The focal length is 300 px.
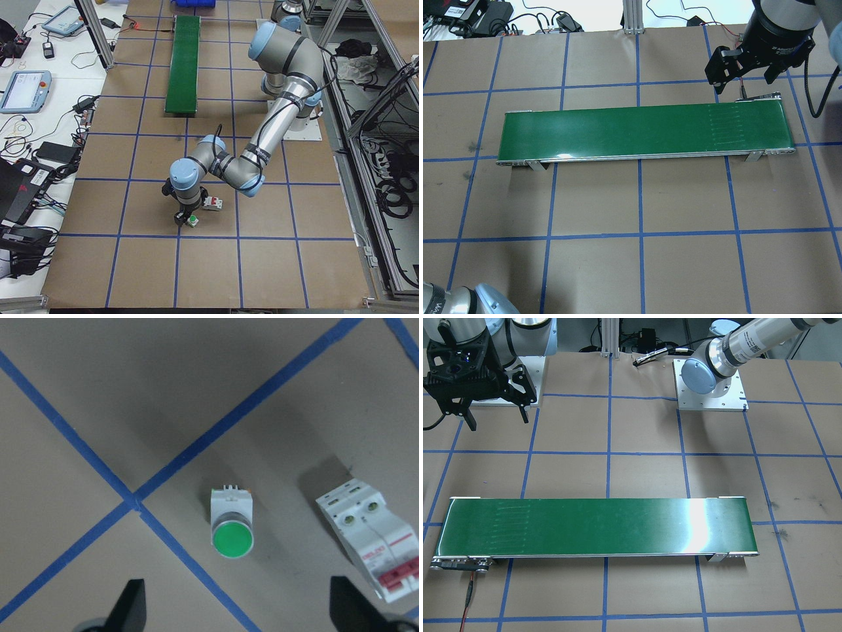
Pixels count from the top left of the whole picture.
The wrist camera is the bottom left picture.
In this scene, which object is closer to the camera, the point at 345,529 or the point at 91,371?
the point at 345,529

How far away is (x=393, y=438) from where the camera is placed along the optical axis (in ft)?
0.767

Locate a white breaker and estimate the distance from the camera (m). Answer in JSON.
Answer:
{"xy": [369, 537], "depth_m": 0.191}

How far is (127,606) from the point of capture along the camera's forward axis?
11.9 cm

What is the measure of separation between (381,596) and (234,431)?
0.500 ft

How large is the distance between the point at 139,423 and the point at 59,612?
19.3cm

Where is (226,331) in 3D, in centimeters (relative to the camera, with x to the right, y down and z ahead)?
(0.9, -10.3, 22.0)

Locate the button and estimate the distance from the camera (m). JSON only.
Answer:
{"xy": [232, 527], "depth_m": 0.194}

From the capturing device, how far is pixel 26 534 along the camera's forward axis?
0.862 ft

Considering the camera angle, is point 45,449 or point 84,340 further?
point 45,449

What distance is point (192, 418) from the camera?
23.5 centimetres

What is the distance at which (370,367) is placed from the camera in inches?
8.74

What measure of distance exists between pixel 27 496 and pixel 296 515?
0.227 m

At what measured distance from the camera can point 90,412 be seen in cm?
23.7

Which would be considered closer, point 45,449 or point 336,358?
point 336,358

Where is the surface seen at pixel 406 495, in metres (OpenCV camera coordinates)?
(0.156, 0.018, 0.244)

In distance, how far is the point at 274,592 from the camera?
0.269m

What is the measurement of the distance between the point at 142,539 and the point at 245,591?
0.102 meters

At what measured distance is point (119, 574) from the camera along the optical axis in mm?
268

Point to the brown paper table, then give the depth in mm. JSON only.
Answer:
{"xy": [130, 396], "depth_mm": 233}
